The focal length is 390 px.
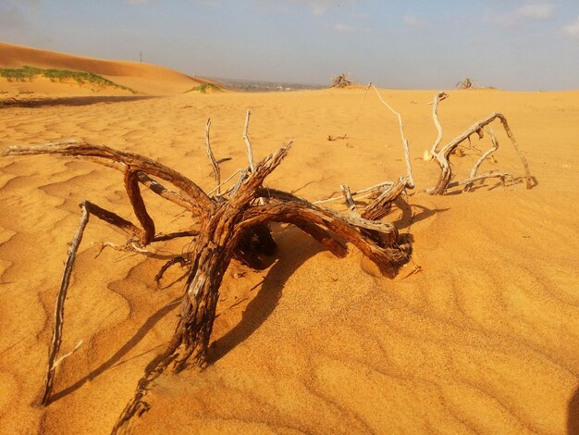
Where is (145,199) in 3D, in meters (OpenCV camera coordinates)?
(-1.06, -0.13, 2.89)

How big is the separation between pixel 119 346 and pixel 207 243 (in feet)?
1.77

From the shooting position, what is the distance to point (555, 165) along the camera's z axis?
395cm

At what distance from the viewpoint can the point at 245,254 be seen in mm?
1723

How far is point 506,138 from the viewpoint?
544cm

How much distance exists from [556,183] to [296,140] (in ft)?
9.25

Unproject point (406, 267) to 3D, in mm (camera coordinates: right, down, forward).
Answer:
(530, 224, 1777)

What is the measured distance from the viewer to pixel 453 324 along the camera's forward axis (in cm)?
150

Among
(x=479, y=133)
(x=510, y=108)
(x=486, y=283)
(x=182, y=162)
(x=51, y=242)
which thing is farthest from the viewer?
(x=510, y=108)

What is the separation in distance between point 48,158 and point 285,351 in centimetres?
329

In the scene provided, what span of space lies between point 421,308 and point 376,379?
1.39ft

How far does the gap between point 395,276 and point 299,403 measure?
76 centimetres

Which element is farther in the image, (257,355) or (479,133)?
(479,133)

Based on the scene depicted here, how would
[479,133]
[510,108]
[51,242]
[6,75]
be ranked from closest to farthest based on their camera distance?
[51,242], [479,133], [510,108], [6,75]

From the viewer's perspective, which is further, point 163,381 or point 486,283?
point 486,283

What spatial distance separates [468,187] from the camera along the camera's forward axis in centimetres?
296

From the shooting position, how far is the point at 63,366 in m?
1.33

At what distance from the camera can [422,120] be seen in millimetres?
7715

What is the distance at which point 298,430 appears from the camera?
3.59 feet

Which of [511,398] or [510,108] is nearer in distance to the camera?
[511,398]

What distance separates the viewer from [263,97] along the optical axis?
41.3ft

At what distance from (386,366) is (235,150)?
3425 mm

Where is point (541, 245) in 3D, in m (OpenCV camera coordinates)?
(1.30, 0.15, 2.02)
